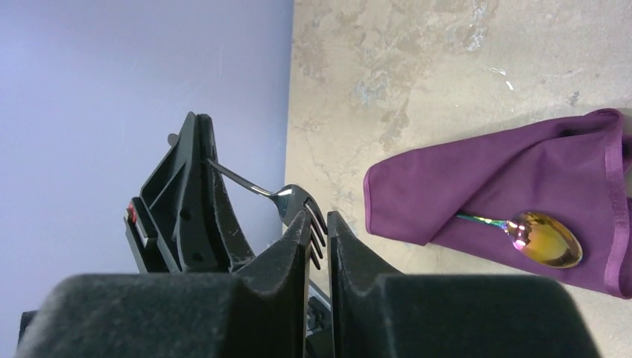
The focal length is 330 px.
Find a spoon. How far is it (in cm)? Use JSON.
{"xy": [542, 239], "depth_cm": 26.0}
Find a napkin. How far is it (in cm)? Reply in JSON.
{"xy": [547, 167], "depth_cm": 24.7}
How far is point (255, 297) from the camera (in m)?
0.042
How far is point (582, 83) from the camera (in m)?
0.247
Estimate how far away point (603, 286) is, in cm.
23.0
